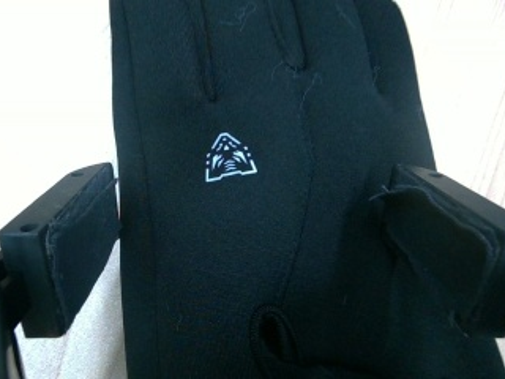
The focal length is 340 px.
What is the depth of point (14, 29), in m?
0.132
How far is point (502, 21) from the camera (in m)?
0.157
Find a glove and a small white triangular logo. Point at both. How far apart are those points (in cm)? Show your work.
Glove: at (240, 237), depth ≈ 10.1 cm
Small white triangular logo: at (231, 158), depth ≈ 10.8 cm
Difference in the image plane ≈ 2.4 cm
Depth difference = 10.8 - 10.1 = 0.7 cm
Total distance = √(difference in the image plane² + depth difference²) = √(2.4² + 0.7²) = 2.5 cm
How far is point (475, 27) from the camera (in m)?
0.155
